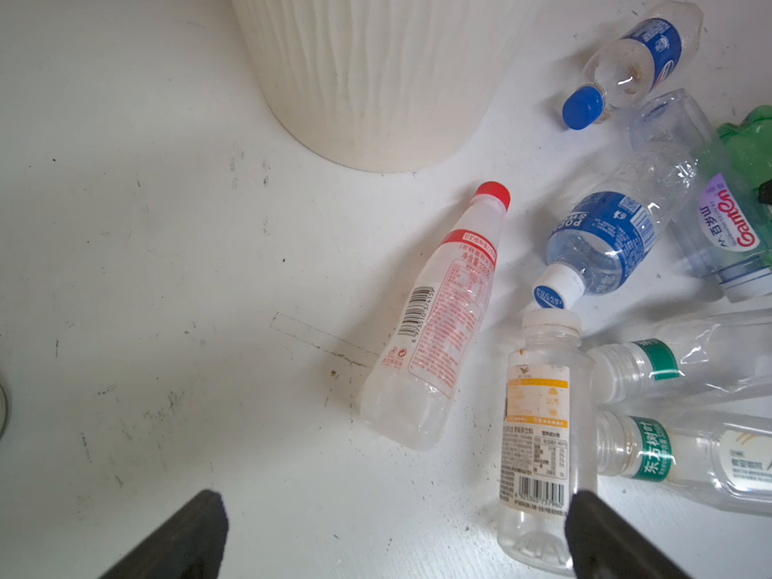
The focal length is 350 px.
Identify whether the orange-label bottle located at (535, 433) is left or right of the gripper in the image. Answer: right
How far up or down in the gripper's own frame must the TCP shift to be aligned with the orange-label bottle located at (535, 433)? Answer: 0.071 m down
